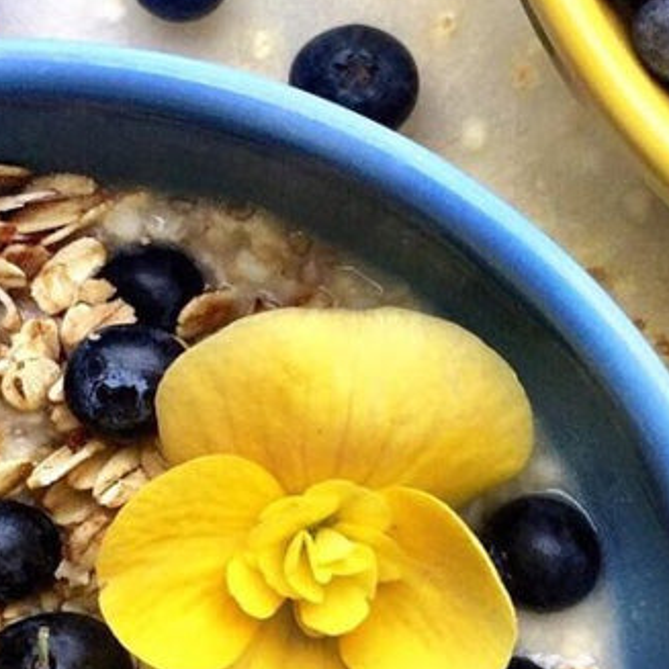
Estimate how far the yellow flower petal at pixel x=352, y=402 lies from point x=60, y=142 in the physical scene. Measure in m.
0.041 metres
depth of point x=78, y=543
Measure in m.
0.309 metres
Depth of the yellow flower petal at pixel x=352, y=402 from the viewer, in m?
0.305 metres
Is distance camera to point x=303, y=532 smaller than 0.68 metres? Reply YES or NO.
YES
